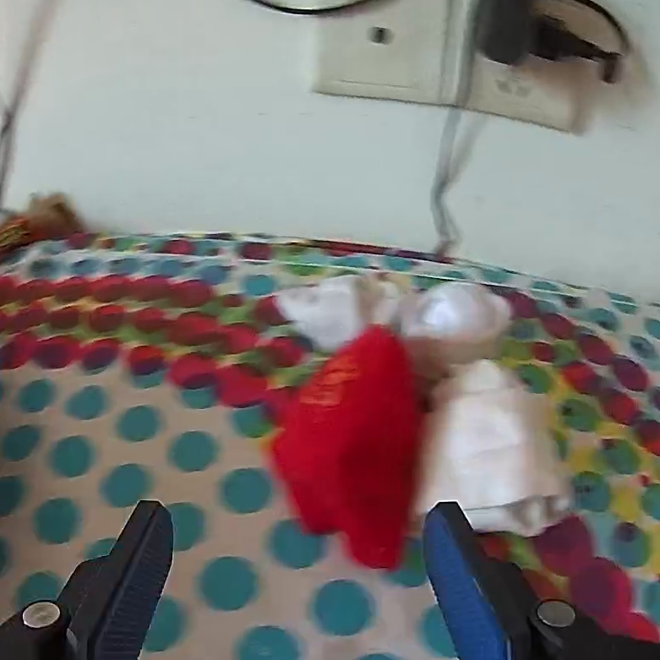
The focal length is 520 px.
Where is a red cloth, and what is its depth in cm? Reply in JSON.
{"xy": [348, 444], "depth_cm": 19.2}
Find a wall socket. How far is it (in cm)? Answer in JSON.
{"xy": [400, 51], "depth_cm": 26.6}
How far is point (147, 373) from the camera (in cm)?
27.8
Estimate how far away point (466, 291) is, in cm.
25.3
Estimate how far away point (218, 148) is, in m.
0.341
